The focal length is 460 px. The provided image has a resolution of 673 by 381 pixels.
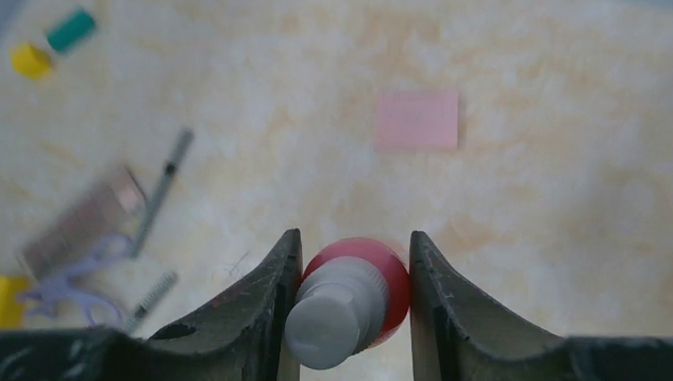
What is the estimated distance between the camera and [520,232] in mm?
358

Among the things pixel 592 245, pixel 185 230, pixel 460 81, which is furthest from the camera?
pixel 185 230

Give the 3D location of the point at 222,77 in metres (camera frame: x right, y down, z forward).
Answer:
(-0.112, -0.113, 0.464)

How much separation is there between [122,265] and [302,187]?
18.3 cm

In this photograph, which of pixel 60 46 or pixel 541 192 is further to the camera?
pixel 60 46

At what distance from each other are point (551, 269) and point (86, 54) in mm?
513

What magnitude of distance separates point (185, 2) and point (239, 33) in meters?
0.080

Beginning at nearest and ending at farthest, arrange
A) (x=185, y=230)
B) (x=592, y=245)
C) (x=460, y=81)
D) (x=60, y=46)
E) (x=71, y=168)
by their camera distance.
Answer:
(x=592, y=245)
(x=460, y=81)
(x=185, y=230)
(x=71, y=168)
(x=60, y=46)

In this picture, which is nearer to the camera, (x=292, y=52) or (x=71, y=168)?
(x=292, y=52)

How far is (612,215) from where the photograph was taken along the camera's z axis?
34.4 centimetres

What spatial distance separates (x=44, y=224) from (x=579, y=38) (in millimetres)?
535

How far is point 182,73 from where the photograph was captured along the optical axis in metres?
0.477

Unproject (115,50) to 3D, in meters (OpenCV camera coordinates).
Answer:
(-0.236, -0.150, 0.506)

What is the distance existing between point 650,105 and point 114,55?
1.714 feet

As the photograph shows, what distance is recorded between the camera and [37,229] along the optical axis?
0.475m

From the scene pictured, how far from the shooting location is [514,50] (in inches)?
15.53

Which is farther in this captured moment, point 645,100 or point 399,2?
point 399,2

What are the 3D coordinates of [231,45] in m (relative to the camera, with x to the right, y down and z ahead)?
(-0.106, -0.147, 0.471)

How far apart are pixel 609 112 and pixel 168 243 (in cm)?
40.3

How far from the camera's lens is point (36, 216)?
0.479 meters

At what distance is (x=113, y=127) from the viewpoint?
482mm

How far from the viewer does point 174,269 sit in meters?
0.427

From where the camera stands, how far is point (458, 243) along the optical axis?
369 mm
